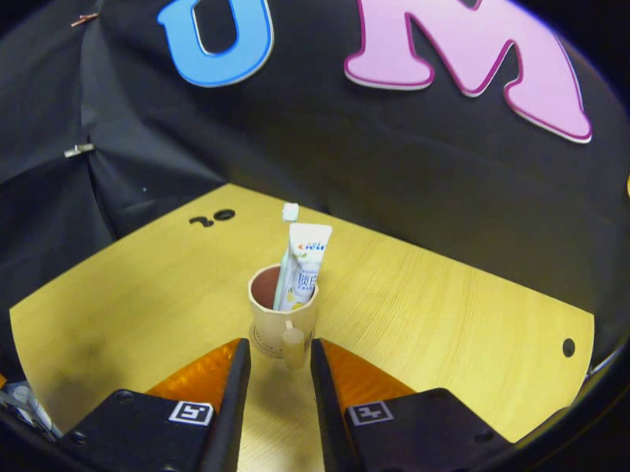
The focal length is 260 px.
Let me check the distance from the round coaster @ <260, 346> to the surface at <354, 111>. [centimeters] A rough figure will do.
The actual distance between the round coaster @ <260, 346> and the surface at <354, 111> is close to 43 centimeters.

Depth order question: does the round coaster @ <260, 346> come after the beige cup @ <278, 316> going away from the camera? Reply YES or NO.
YES

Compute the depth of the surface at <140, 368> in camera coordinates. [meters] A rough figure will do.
The estimated depth of the surface at <140, 368> from the camera is 0.25 meters.

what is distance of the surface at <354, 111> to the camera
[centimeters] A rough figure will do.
The z-distance from the camera to the surface at <354, 111> is 36 centimeters.

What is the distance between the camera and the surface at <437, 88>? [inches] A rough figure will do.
The distance between the lens and the surface at <437, 88> is 10 inches.

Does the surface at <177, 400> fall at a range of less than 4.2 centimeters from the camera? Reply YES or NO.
NO

